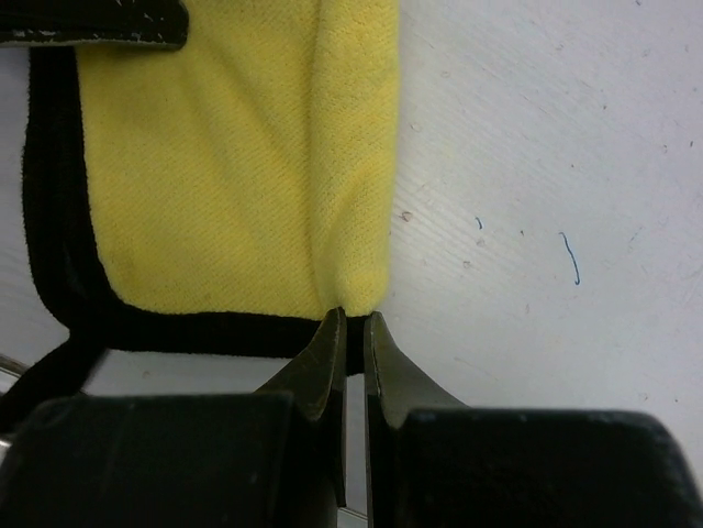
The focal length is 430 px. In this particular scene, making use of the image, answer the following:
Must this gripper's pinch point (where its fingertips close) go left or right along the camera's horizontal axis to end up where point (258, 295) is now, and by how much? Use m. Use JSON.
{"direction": "left", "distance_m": 0.036}

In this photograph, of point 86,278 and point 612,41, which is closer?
point 86,278

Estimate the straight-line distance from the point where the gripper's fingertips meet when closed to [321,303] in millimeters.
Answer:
16

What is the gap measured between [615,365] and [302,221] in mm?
151

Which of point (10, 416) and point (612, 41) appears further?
point (612, 41)

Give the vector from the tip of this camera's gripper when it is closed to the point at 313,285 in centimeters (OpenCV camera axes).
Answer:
(-1.6, -1.3, 0.9)

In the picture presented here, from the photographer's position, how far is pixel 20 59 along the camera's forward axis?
0.151 metres

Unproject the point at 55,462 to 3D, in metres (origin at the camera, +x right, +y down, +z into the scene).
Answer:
(-0.022, 0.014, 0.031)

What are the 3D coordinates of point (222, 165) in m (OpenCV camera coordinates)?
(-0.049, -0.038, 0.154)

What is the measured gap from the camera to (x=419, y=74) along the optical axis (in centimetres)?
17.3

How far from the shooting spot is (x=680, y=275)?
0.194 metres

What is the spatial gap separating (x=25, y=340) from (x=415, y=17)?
7.57 inches

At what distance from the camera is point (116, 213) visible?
0.154m

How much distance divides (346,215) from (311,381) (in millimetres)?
72

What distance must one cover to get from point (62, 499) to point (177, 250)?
135mm

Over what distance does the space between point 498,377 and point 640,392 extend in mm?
70

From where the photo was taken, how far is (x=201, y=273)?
156mm

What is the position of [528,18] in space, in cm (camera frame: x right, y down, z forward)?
(7.1, -10.6, 17.9)

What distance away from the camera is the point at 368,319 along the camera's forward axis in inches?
5.27

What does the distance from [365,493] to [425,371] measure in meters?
0.056

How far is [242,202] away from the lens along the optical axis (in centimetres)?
15.5

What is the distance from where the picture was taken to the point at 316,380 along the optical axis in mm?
87

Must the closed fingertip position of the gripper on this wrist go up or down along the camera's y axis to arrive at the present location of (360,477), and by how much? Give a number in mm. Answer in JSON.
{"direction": "down", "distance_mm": 67}

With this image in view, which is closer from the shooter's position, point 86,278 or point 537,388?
point 86,278

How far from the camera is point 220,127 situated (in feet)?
0.500
